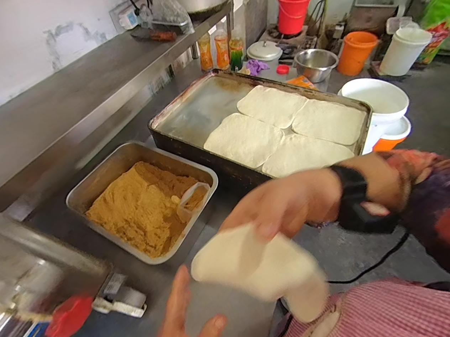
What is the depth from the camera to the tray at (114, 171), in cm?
57.4
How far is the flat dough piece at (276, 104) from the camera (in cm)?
72.5
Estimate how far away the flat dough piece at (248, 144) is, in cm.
61.9
